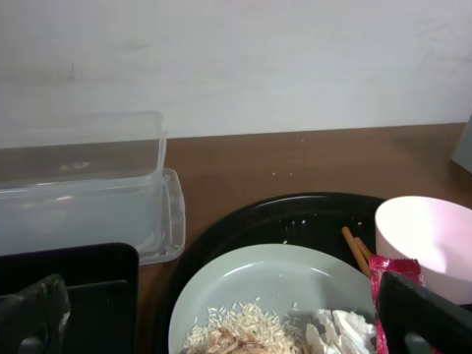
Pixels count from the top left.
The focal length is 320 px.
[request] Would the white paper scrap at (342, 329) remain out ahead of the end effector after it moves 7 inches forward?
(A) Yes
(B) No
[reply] (B)
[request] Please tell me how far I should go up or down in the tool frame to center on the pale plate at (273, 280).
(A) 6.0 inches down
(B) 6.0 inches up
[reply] (A)
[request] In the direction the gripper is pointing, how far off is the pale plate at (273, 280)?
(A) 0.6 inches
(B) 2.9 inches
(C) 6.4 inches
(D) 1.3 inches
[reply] (C)
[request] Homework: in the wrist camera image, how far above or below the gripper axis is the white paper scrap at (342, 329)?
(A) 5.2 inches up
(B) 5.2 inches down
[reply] (B)
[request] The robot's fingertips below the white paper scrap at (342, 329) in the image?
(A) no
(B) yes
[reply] (A)
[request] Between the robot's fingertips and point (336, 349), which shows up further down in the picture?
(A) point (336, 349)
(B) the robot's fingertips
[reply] (A)
